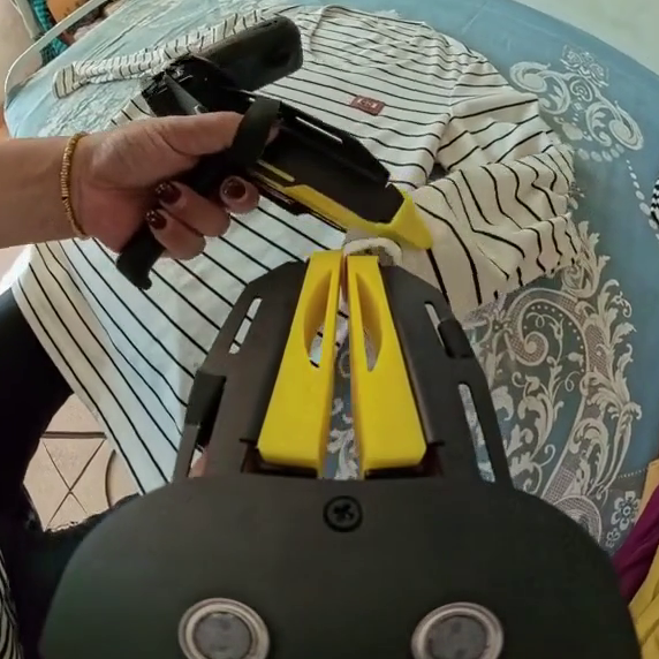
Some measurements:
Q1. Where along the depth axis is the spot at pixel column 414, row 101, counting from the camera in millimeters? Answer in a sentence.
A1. From where the picture was taken, the spot at pixel column 414, row 101 is about 363 mm away.

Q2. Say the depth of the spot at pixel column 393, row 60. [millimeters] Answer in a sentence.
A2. The depth at the spot at pixel column 393, row 60 is 395 mm.

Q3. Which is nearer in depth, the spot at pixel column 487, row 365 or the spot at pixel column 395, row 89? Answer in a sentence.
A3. In this photo, of the spot at pixel column 487, row 365 and the spot at pixel column 395, row 89, the one closer to the camera is the spot at pixel column 487, row 365.

